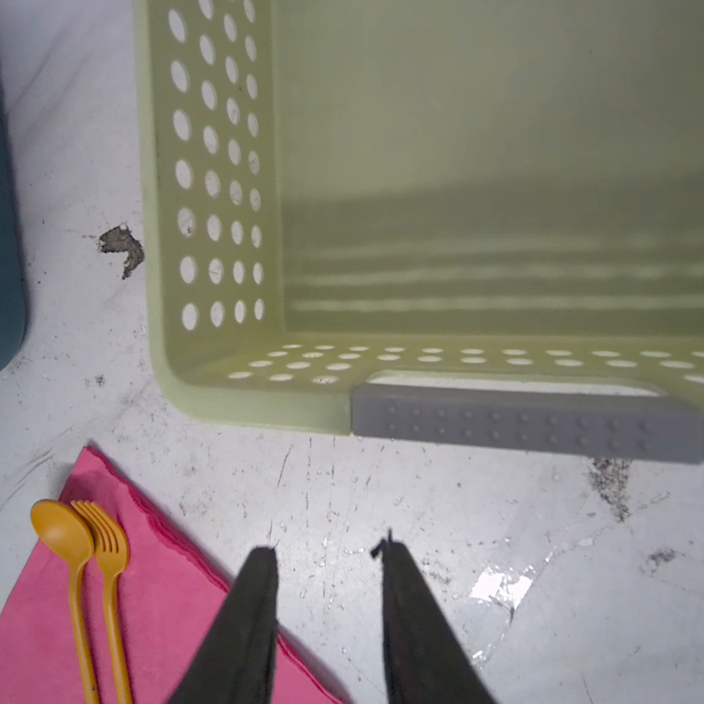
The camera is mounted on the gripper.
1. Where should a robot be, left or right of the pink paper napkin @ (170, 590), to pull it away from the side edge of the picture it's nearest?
right
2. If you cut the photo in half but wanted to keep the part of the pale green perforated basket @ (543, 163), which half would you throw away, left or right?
left
